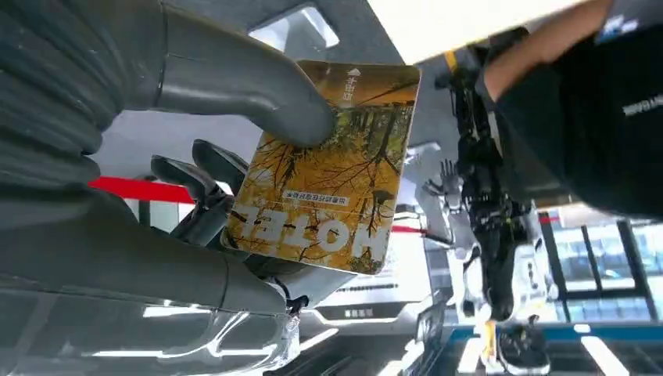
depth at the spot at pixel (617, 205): 670mm
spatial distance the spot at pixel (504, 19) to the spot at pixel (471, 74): 1976mm
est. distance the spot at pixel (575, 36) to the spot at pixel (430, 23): 457mm
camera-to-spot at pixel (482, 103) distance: 2191mm
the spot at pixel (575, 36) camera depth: 672mm
